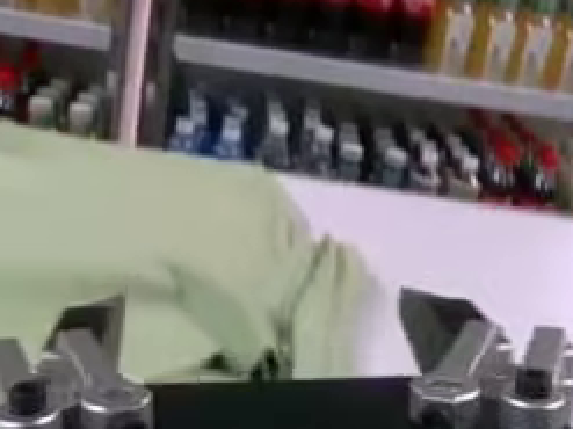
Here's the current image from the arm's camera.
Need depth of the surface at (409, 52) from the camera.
1.31m.
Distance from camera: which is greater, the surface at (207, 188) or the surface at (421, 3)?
The surface at (421, 3).
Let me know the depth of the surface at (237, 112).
1.44m.
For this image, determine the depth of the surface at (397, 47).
1.30m.
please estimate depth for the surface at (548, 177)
1.34m.
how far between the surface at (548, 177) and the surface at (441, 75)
0.26m.
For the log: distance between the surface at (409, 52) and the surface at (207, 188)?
0.93m.
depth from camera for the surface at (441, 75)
1.30m.
